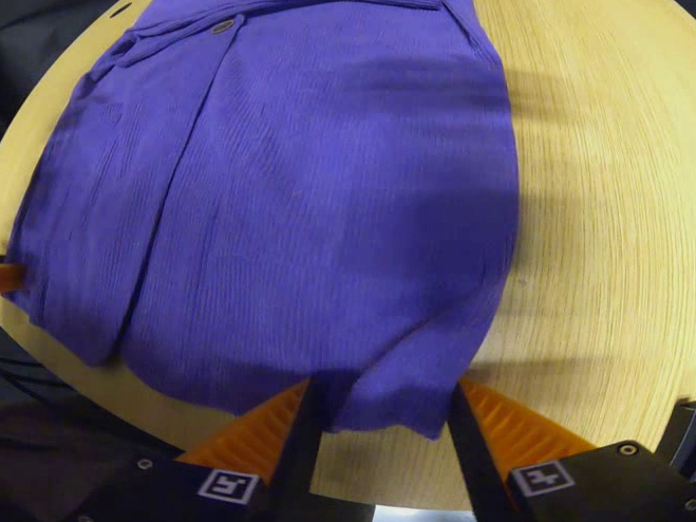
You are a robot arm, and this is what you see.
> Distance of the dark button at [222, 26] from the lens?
Estimated at 7.6 in.
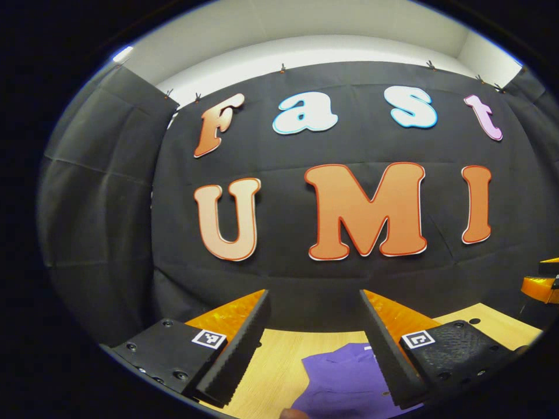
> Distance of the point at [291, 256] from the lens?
Estimated at 24.0 in.
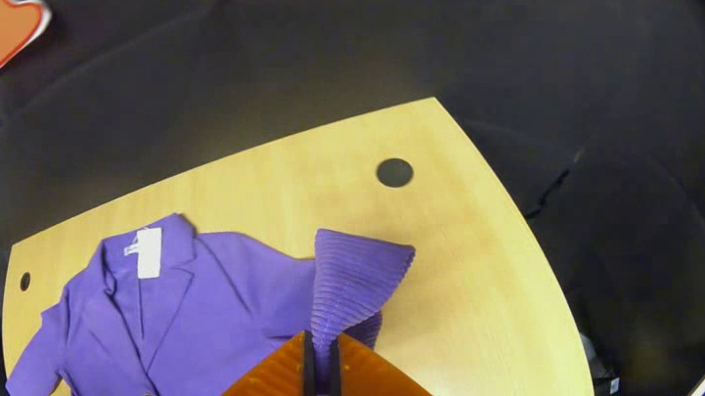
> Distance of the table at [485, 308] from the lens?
Estimated at 13.2 in.
